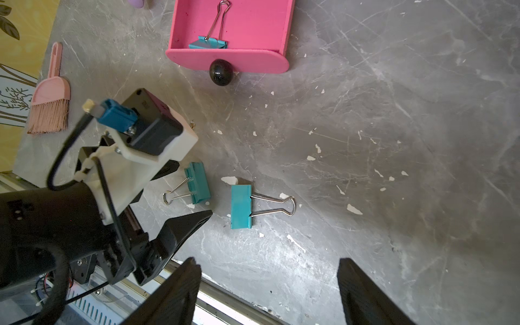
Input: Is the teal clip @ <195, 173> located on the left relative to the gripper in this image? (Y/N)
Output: Y.
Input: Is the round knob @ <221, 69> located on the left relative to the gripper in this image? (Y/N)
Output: Y.
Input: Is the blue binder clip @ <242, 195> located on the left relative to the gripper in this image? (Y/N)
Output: Y.
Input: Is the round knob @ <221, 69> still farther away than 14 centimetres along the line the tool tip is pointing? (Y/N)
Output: Y.
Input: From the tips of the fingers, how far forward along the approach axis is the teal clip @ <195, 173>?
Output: Approx. 160 millimetres.
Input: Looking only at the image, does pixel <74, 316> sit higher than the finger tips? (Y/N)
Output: N.
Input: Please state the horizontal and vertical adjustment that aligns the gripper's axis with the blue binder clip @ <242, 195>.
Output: 30 millimetres left / 49 millimetres down.
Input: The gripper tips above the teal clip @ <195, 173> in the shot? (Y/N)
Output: N.
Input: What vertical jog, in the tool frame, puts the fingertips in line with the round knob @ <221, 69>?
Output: 84 millimetres up.
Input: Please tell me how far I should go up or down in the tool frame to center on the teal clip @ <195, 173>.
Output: 38 millimetres down.
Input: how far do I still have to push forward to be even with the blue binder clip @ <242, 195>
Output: Approx. 127 millimetres.
